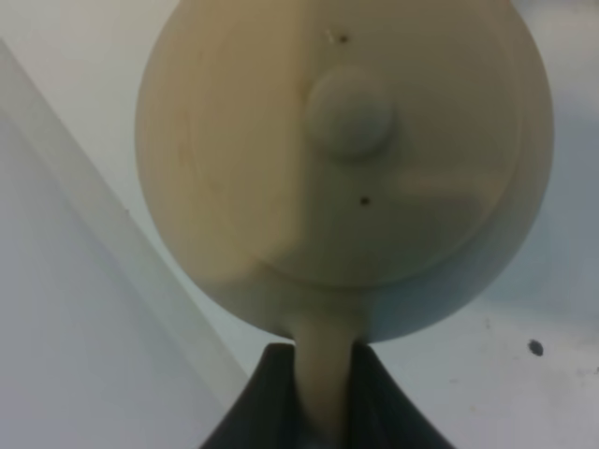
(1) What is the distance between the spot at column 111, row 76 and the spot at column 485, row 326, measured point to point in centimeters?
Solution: 22.6 centimetres
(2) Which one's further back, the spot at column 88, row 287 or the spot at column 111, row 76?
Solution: the spot at column 88, row 287
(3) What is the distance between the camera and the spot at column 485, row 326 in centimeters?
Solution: 24.0 centimetres
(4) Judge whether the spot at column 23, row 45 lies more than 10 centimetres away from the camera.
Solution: yep
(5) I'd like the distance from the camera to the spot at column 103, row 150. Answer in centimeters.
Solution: 35.1 centimetres
